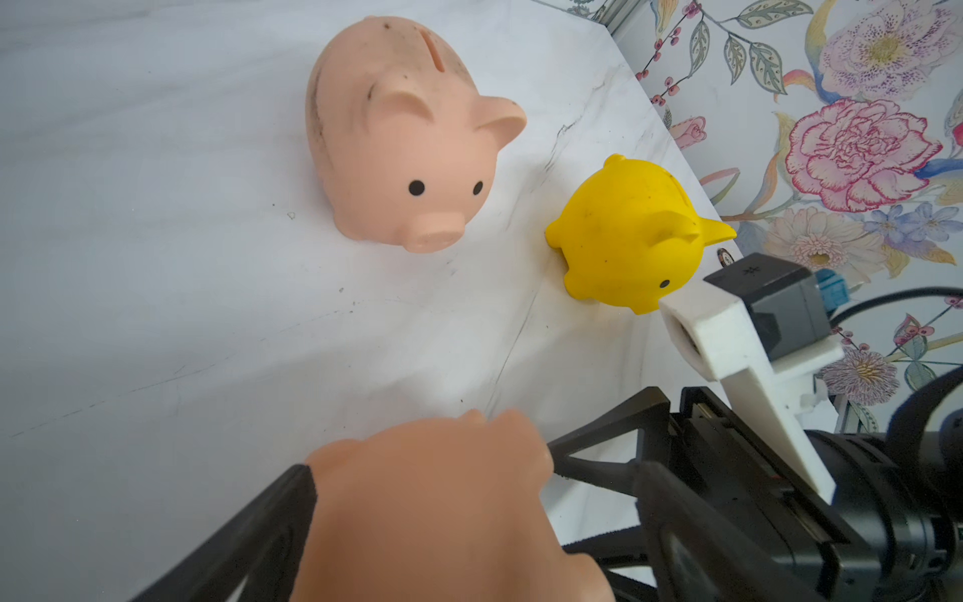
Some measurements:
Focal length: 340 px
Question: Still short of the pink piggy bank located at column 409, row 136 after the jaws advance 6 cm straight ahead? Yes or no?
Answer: Yes.

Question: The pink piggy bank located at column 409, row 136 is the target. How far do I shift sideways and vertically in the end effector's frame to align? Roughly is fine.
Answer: You'd move 3 cm to the left and 8 cm up.

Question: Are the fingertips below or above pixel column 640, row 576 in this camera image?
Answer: In the camera image, the fingertips are above pixel column 640, row 576.

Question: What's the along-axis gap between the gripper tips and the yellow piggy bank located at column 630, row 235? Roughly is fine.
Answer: Still 17 cm.

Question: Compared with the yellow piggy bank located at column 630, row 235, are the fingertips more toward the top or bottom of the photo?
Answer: The fingertips are closer to the bottom edge than the yellow piggy bank located at column 630, row 235.

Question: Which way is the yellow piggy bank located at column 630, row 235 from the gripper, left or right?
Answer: Looks like right.

